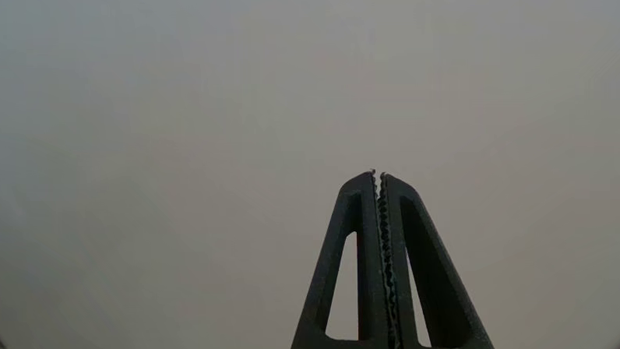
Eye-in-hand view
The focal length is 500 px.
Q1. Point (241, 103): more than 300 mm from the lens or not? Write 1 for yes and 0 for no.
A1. 1

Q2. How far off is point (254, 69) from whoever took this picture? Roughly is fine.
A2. 410 mm

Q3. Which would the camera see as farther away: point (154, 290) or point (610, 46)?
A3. point (154, 290)

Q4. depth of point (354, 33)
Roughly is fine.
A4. 380 mm

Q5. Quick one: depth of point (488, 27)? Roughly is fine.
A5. 365 mm

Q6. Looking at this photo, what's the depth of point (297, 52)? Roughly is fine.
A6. 396 mm

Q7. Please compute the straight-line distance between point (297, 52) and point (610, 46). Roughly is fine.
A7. 230 mm

